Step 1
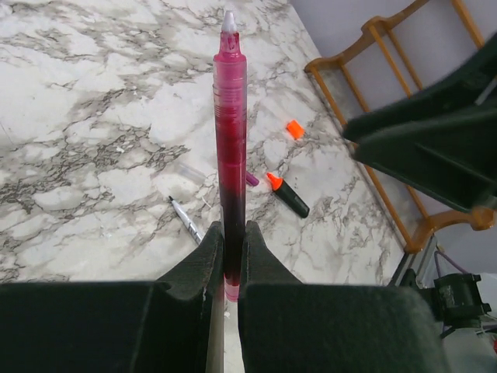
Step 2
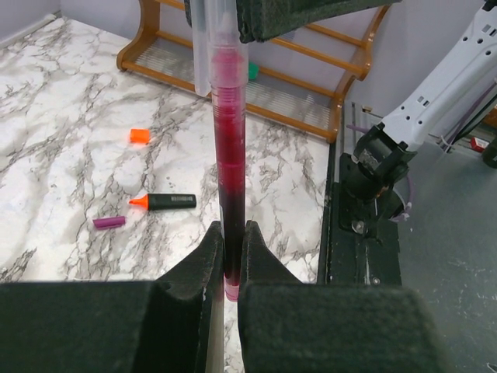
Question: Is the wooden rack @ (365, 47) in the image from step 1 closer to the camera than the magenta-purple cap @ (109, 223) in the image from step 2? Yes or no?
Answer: no

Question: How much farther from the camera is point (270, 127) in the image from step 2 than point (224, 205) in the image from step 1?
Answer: 54.9 cm

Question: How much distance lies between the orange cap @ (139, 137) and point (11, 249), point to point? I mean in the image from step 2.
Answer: 25.4 cm

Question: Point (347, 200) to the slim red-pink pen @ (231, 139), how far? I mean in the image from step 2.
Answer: 50.6 cm

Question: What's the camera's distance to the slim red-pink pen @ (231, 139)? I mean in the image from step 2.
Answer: 9.5 cm

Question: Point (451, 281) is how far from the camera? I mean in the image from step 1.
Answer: 53.1 cm

